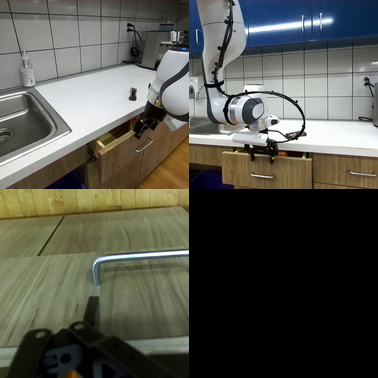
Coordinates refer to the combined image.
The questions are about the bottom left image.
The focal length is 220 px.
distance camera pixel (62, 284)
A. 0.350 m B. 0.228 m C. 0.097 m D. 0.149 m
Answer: B
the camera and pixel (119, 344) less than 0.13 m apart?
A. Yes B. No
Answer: A
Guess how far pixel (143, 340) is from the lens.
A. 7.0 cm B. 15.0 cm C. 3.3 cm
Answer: B
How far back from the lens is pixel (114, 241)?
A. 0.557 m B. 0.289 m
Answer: A
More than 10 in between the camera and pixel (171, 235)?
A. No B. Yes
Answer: B
